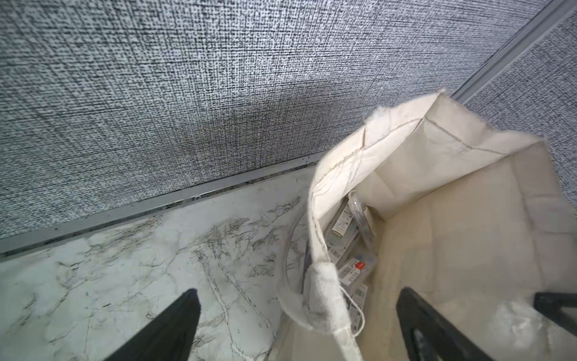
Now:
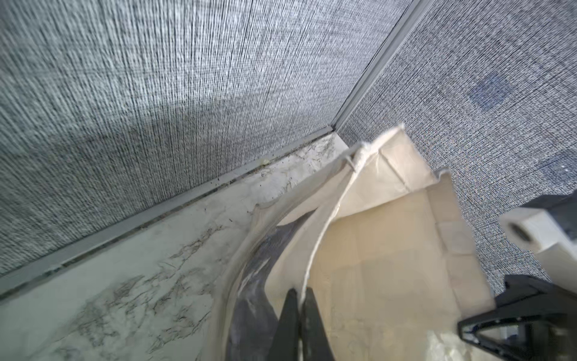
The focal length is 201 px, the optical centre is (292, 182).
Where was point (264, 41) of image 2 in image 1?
[387, 27]
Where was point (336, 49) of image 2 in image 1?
[458, 38]
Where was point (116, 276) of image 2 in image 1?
[231, 214]
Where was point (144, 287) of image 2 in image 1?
[248, 227]
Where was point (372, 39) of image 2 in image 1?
[505, 26]
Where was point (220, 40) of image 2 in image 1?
[352, 25]
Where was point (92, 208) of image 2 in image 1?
[224, 159]
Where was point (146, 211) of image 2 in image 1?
[254, 170]
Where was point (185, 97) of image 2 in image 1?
[308, 77]
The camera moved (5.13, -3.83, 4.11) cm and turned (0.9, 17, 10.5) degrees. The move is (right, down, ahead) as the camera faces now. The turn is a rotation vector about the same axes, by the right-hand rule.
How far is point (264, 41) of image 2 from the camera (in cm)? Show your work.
In image 1: (387, 27)
Lens distortion: small, but non-square pixels can throw off triangulation
Depth ≈ 30.5 cm
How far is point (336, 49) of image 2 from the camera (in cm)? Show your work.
In image 1: (458, 38)
Lens distortion: small, but non-square pixels can throw off triangulation
Depth ≈ 45.6 cm
